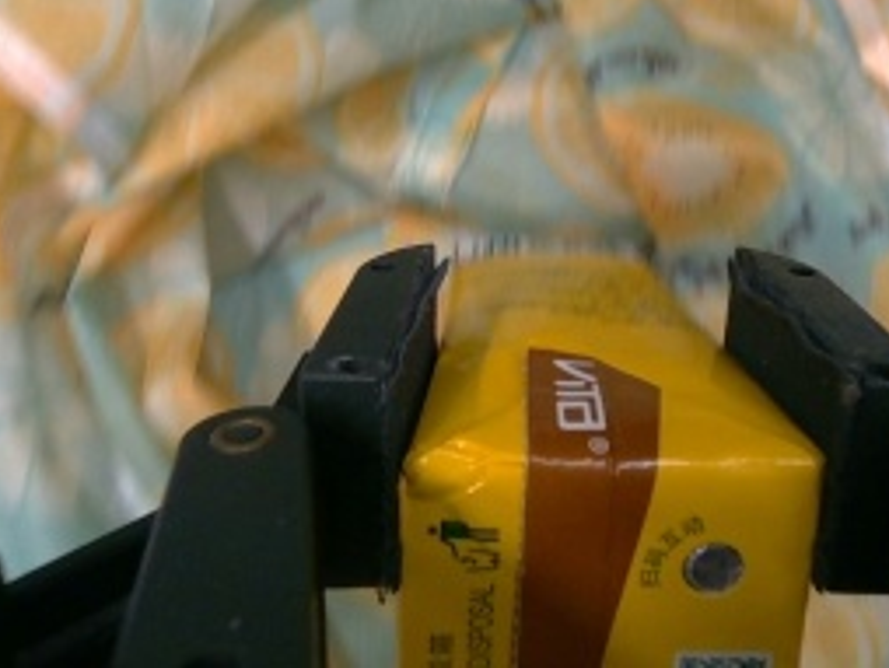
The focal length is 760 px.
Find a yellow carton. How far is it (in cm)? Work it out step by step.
Location: (614, 470)
Endpoints: (407, 461), (817, 461)
Size in pixels = 817 - 407 = 410 px
True size ≈ 3.9 cm
Depth = focal length · true size / size in pixels = 760 · 3.9 / 410 = 7.2 cm
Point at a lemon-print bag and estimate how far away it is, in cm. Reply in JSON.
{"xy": [257, 89], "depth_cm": 15.5}
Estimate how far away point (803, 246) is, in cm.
17.0
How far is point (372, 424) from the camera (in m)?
0.070
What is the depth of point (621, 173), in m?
0.177
